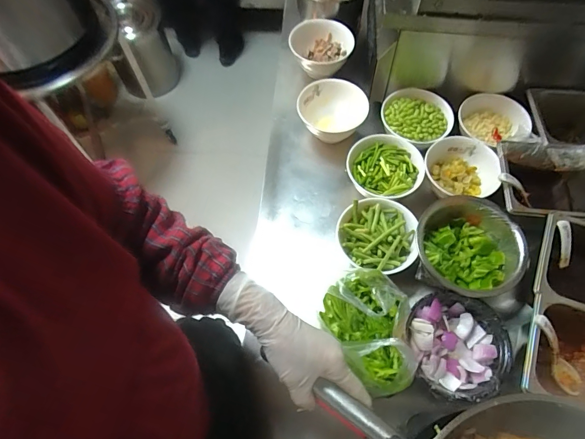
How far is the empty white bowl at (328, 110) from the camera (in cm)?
78.3
